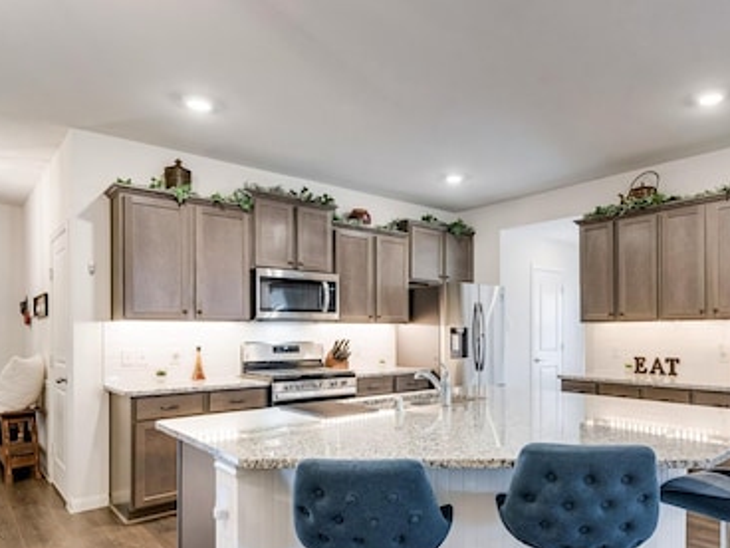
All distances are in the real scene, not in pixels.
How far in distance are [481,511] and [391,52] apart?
2298 millimetres

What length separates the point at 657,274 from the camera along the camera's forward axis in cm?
417

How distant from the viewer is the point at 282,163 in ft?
16.7

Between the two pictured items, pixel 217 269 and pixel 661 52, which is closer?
pixel 661 52

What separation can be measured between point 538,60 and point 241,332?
3.35 meters

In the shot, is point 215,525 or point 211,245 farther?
point 211,245

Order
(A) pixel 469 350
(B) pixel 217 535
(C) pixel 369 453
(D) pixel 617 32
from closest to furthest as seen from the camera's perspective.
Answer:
(C) pixel 369 453 → (B) pixel 217 535 → (D) pixel 617 32 → (A) pixel 469 350

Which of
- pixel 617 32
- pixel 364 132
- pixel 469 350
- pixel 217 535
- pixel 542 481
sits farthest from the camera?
pixel 469 350

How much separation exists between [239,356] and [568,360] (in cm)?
416

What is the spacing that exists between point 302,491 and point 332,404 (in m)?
1.31

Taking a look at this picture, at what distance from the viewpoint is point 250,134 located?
436 centimetres

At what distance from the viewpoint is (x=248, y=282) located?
190 inches

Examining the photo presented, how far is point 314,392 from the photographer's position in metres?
4.60

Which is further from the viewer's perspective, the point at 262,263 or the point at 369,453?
the point at 262,263

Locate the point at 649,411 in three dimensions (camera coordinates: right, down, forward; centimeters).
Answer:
(129, 62, 227)

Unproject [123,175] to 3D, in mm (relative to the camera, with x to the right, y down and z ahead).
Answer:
(-1768, -712, 4688)

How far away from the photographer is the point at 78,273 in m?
4.49

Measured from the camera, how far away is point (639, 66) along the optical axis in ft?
9.47

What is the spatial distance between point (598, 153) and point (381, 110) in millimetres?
1840

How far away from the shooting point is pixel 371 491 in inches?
57.5

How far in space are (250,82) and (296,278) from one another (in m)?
1.94

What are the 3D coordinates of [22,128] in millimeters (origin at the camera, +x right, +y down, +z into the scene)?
(-2361, -998, 4552)

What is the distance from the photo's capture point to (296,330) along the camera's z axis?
5.35 metres
